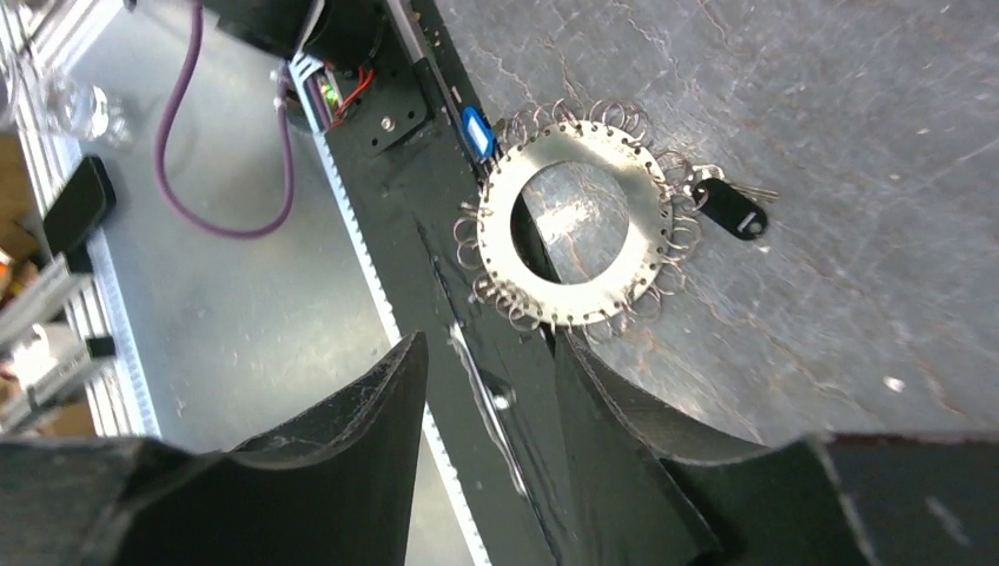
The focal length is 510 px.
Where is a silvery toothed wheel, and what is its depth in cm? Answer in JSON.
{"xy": [601, 140], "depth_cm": 34.4}
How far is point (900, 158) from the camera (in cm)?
27.3
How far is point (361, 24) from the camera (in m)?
0.39
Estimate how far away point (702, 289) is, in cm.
31.8
